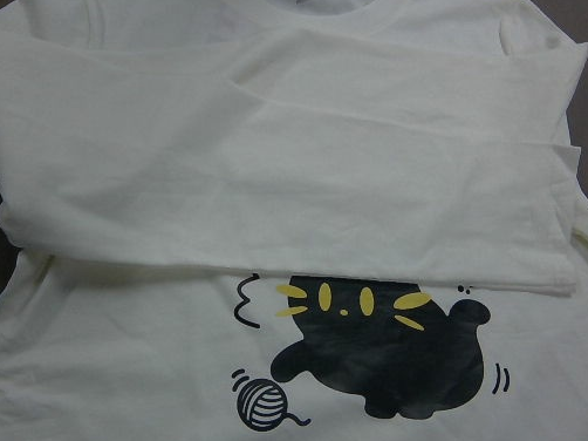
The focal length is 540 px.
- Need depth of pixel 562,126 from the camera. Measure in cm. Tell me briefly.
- Maybe 48.8 centimetres.
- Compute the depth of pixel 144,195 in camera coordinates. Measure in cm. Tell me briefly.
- 36.4 centimetres from the camera.
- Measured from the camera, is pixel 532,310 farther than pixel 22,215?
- Yes.
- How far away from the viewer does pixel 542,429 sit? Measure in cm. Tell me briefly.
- I'd estimate 38.1 centimetres.
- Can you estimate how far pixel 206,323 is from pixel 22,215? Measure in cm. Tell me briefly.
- It's about 13.3 centimetres.
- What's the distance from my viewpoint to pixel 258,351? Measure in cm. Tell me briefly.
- 34.7 centimetres.
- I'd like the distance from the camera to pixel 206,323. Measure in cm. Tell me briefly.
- That's 34.5 centimetres.
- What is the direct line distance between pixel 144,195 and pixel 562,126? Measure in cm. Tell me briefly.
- That's roughly 36.6 centimetres.
